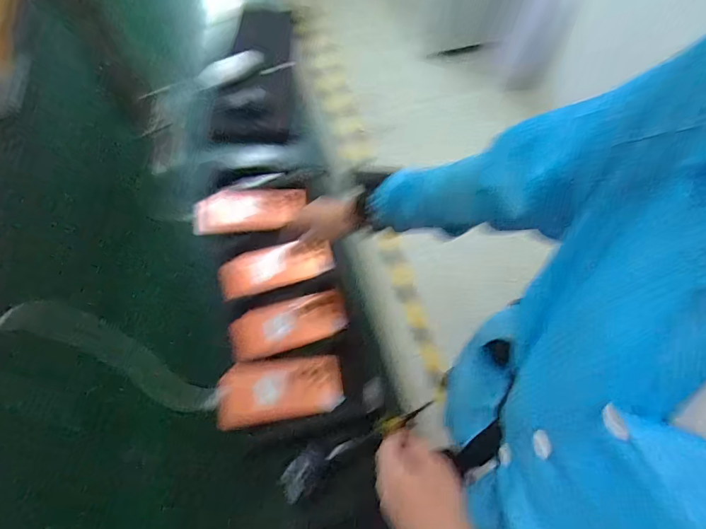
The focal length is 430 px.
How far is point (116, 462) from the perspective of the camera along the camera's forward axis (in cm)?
56.6

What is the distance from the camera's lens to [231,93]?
97.3 cm

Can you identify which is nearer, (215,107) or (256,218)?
(256,218)

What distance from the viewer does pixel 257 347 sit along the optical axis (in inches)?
27.21

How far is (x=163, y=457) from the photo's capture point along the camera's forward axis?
594mm

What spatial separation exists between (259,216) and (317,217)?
22.4 centimetres

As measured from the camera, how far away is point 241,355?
2.233 ft

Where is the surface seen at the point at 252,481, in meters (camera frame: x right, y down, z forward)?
(-0.146, 0.318, 0.623)

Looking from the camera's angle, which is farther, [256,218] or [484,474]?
[256,218]

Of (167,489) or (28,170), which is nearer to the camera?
(167,489)

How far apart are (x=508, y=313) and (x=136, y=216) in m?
0.65

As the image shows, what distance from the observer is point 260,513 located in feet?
2.01

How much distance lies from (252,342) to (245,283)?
0.426 feet

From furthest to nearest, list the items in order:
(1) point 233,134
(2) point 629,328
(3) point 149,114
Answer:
(1) point 233,134
(3) point 149,114
(2) point 629,328

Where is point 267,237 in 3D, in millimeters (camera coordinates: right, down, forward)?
(-163, -52, 814)

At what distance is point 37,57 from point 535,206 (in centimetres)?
80.1

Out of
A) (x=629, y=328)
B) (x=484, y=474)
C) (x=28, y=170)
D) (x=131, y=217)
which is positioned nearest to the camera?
(x=629, y=328)

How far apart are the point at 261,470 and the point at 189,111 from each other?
2.499ft

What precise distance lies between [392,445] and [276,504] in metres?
0.27

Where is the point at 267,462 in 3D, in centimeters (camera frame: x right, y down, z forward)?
(-12.7, 29.4, 63.3)

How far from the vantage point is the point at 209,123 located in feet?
3.20

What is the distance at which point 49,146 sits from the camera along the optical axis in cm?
67.0

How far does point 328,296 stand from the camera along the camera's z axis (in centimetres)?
74.0
